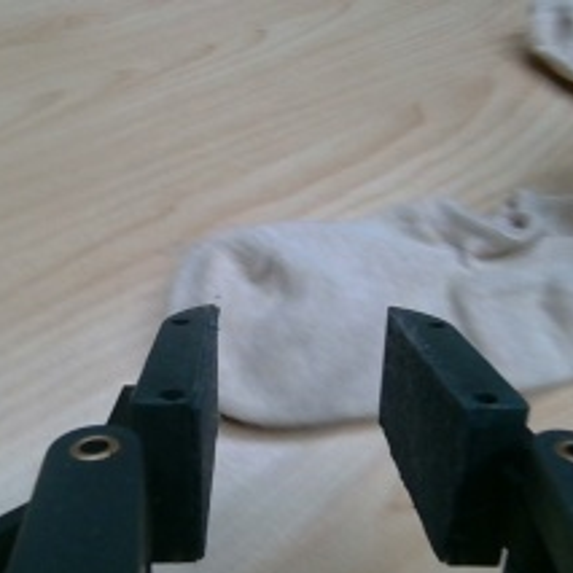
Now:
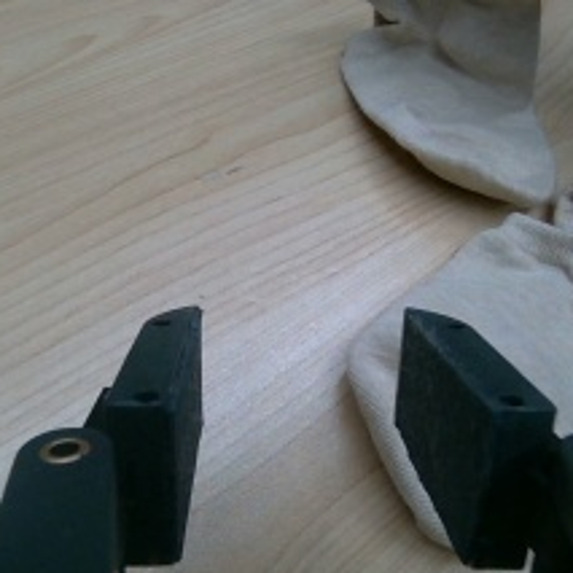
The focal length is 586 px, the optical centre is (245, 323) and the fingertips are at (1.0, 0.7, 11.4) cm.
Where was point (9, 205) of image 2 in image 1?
out of view
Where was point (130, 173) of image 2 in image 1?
[86, 246]
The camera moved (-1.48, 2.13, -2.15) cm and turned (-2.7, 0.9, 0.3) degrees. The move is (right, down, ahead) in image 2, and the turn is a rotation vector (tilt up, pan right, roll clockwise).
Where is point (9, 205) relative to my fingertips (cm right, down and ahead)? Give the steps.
Match in image 1: out of view, so can't triangulate
Estimated depth: about 20.7 cm
Right of the camera = (x - centre x) * depth / focal length = (9 - 245) * 20.7 / 586 = -8.3 cm
Down from the camera = (y - centre y) * depth / focal length = (205 - 323) * 20.7 / 586 = -4.2 cm
Offset = (right, down, depth) - fingertips = (-8.3, -4.2, 20.7) - (1.0, 0.7, 11.4) = (-9.3, -4.9, 9.3) cm
Between the fingers? no
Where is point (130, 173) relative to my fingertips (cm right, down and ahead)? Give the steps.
Match in image 1: (86, 246)
Lens distortion: small
Corrected for the turn = (86, 246) rotated by (2.7, -0.9, -0.3) degrees = (74, 218)
Parallax in x = 74 - 130 = -56 px
Pixels from centre = 74 - 245 = -171 px
Depth = (focal length * move right - pixels from centre * move ahead) / parallax = (586 * (-1.48) - (-171) * (-2.15)) / (-56) = (-867.28 - 367.65) / (-56) = -1234.93 / (-56) = 22.1 cm
Right of the camera = (x - centre x) * depth / focal length = (130 - 245) * 22.1 / 586 = -4.3 cm
Down from the camera = (y - centre y) * depth / focal length = (173 - 323) * 22.1 / 586 = -5.7 cm
Offset = (right, down, depth) - fingertips = (-4.3, -5.7, 22.1) - (1.0, 0.7, 11.4) = (-5.3, -6.4, 10.7) cm
Between the fingers? no
